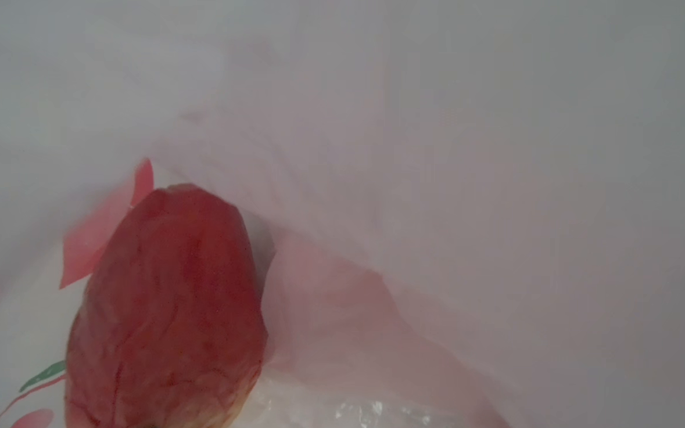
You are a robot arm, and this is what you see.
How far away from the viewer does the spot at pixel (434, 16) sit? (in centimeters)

12.3 cm

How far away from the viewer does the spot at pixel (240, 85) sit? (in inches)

5.8 in

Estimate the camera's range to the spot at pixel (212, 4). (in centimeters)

14.8 cm

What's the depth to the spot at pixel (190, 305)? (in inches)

3.9 in

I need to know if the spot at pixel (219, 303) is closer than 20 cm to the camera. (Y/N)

Y

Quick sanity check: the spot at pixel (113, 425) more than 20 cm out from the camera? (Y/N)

N

